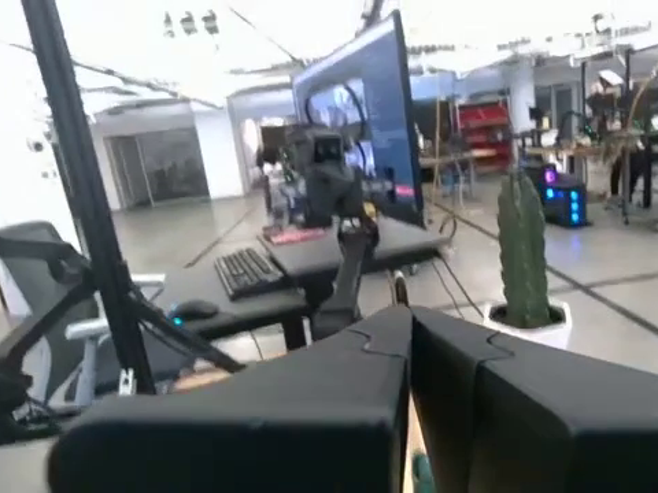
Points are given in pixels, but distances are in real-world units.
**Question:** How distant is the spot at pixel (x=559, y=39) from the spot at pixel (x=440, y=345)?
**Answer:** Straight line: 5.77 m.

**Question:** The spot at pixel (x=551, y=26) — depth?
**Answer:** The depth is 4.69 m.

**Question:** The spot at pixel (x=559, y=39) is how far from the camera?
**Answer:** I'd estimate 4.71 m.

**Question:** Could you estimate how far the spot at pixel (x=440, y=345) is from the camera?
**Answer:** Depth: 0.08 m.

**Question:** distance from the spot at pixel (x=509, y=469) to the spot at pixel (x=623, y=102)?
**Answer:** I'd say 5.40 m.

